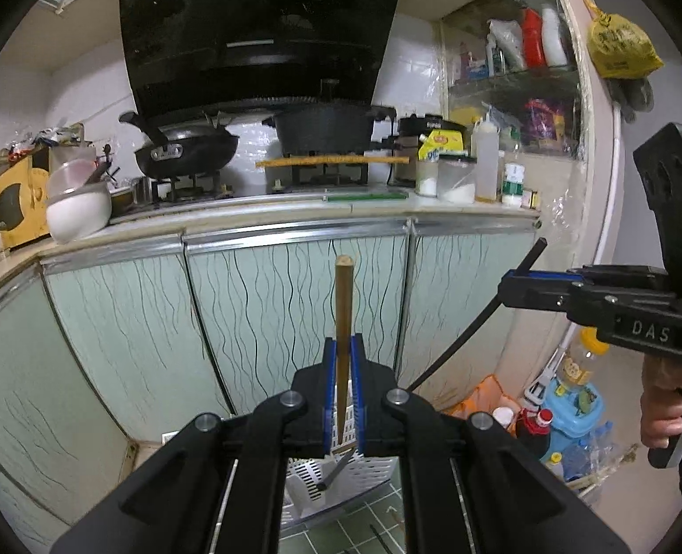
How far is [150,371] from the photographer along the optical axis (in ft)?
1.723

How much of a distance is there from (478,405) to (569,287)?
738 mm

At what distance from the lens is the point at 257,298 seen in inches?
20.74

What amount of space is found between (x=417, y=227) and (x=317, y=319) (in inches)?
11.16

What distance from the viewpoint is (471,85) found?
78.4 cm

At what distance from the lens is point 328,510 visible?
24.6 centimetres

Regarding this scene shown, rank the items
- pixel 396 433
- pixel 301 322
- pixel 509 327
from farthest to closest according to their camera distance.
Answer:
pixel 509 327 → pixel 301 322 → pixel 396 433

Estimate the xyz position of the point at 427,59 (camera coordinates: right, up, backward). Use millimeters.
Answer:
(380, 960, -870)

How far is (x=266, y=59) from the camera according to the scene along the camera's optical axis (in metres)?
0.656

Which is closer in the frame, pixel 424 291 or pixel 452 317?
pixel 424 291

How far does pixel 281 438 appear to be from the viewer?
6.4 centimetres

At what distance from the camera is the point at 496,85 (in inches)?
26.38

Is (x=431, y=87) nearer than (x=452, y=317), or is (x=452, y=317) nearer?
(x=452, y=317)

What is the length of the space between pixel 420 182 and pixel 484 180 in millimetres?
180

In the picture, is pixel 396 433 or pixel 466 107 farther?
pixel 466 107

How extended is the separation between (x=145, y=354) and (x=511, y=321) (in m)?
1.046

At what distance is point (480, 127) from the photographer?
22.87 inches

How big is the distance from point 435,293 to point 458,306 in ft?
0.311

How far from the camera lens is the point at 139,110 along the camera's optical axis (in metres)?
0.648

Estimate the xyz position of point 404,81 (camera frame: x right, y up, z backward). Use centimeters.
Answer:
(26.8, 82.2, -90.7)

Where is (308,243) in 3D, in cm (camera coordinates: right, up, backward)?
(-6.1, 6.3, -50.7)

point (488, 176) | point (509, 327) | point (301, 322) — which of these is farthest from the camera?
point (509, 327)

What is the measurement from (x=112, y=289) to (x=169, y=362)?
0.221 m
